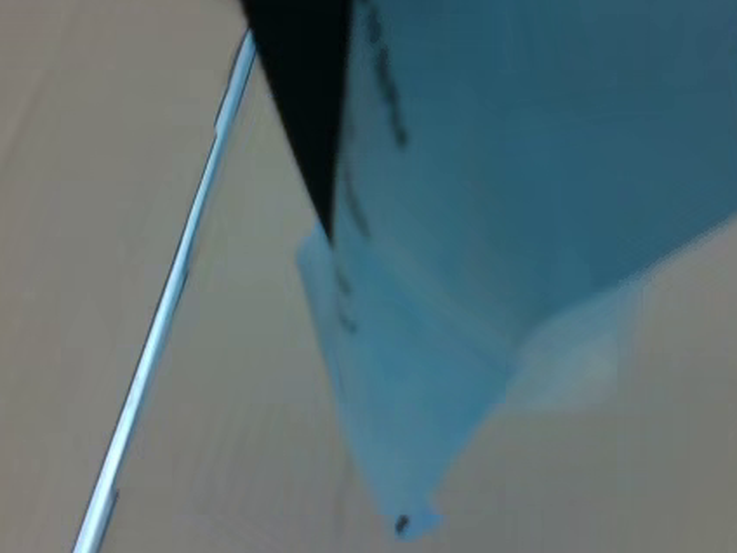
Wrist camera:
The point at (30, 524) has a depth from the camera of 34.7 cm.
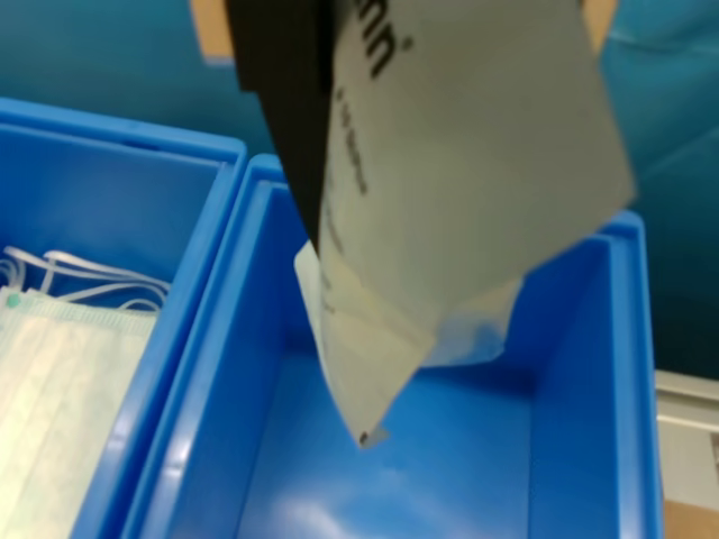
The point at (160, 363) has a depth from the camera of 22.6 cm.
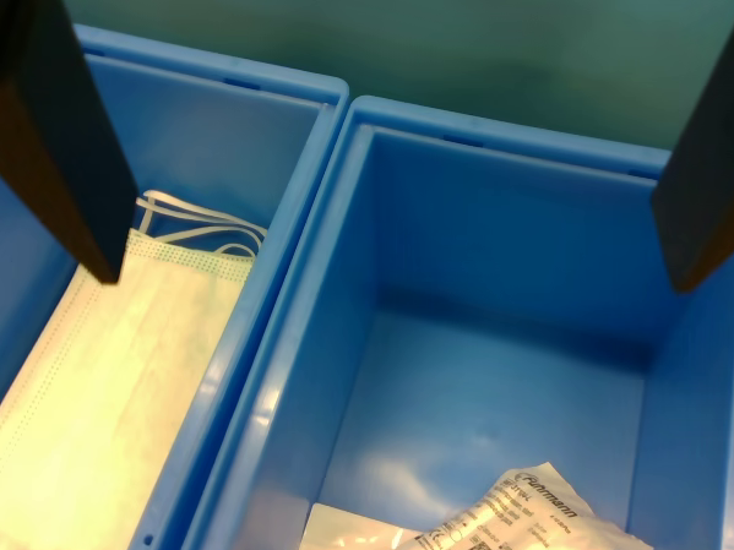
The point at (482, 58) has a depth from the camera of 36.3 cm.
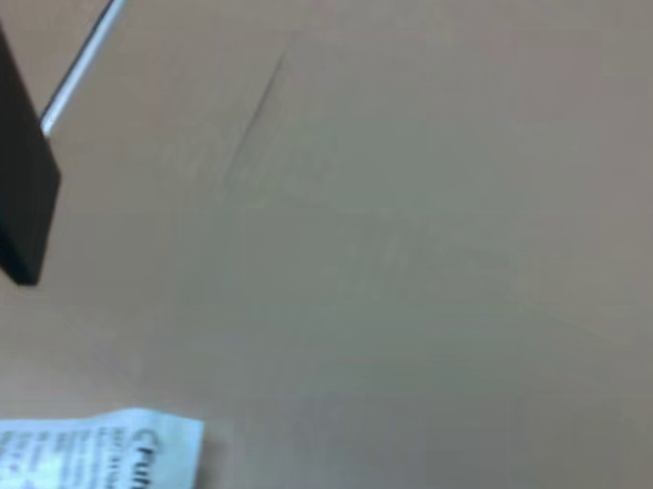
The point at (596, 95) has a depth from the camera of 35.6 cm.
